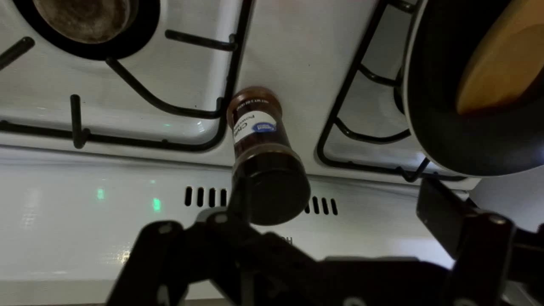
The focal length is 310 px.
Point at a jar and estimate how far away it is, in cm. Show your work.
Pixel: (269, 168)
Endpoints: (233, 165), (289, 147)
Size in pixels = √((289 - 233)² + (165 - 147)²) = 59 px
True size ≈ 3.8 cm
Depth = focal length × true size / size in pixels = 310 × 3.8 / 59 = 20.0 cm
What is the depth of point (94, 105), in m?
0.274
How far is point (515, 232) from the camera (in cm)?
10.9
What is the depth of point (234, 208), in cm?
12.5
